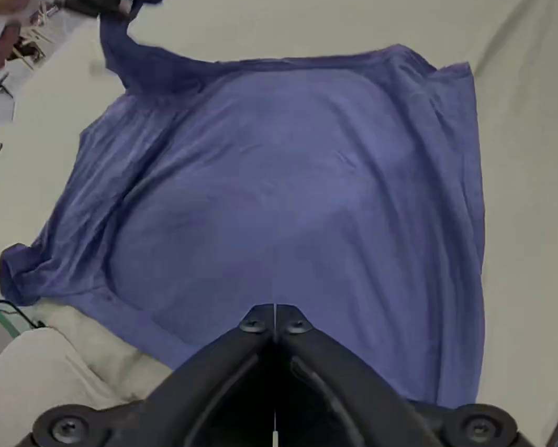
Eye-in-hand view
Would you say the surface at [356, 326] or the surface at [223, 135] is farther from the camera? the surface at [223, 135]
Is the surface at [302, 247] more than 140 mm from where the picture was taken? yes
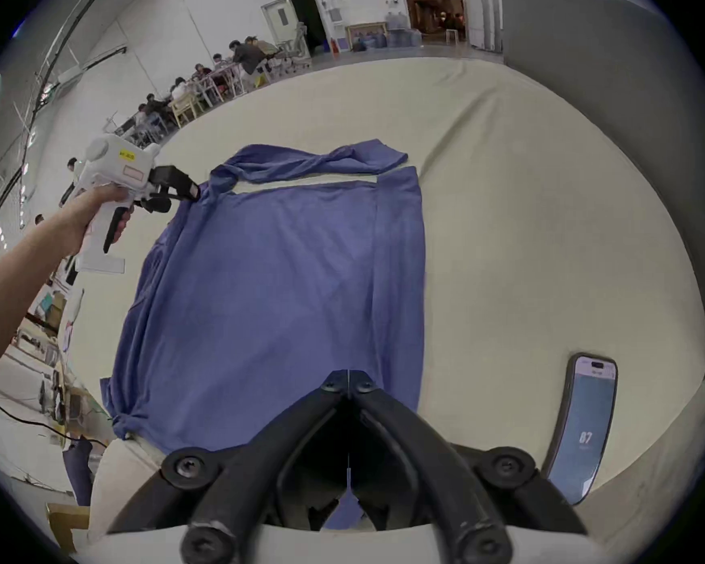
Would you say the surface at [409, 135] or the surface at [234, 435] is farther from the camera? the surface at [409, 135]
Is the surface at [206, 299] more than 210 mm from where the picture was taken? yes
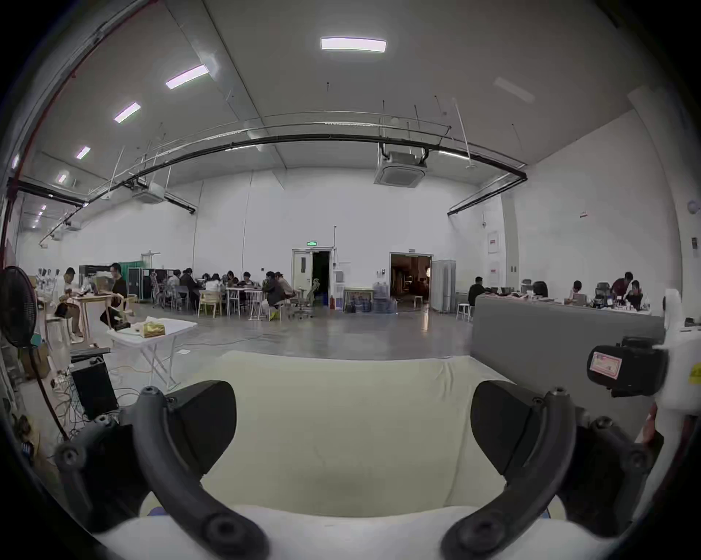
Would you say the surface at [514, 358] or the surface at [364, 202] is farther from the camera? the surface at [364, 202]
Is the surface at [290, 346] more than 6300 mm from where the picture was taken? no
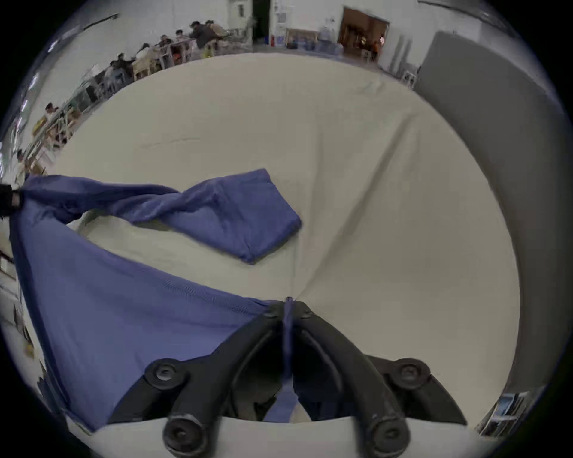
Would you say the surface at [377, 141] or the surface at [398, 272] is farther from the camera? the surface at [377, 141]
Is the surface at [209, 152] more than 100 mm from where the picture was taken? yes
